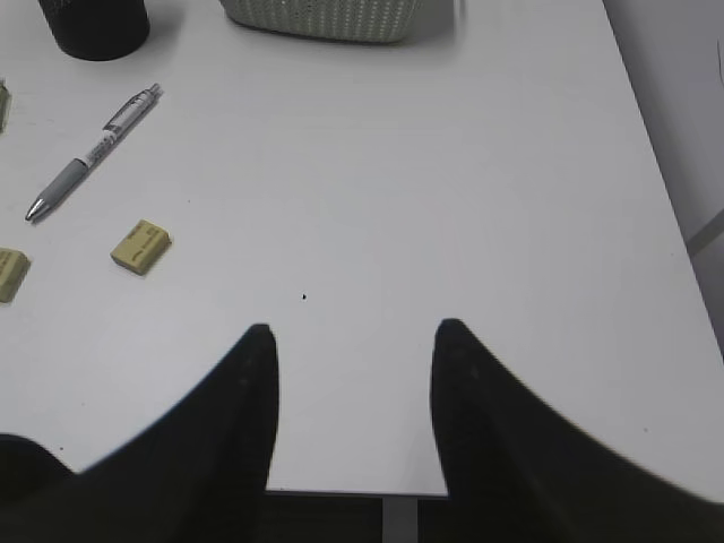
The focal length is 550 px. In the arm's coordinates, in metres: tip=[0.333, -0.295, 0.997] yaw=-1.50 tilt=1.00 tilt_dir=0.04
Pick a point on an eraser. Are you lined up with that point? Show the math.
Eraser: pixel (140, 244)
Spot straight below the gripper: (339, 512)
Gap right in the image ≈ -0.126 m
Gap up in the image ≈ 0.153 m
Image right, in the arm's axes = (cos(yaw), sin(yaw)) = (cos(-1.50), sin(-1.50)) = (0.071, -0.997)
Image up, in the arm's axes = (-sin(yaw), cos(yaw)) = (0.997, 0.071)
Move = gap right × image right + gap up × image up = -0.126 × (0.071, -0.997) + 0.153 × (0.997, 0.071) = (0.144, 0.136) m
Goal = tip + move = (0.333, -0.295) + (0.144, 0.136) = (0.477, -0.159) m
Length of the move = √(0.144² + 0.136²) = 0.198 m
Lined up (within 0.02 m)? 0.198 ≥ 0.02, so no
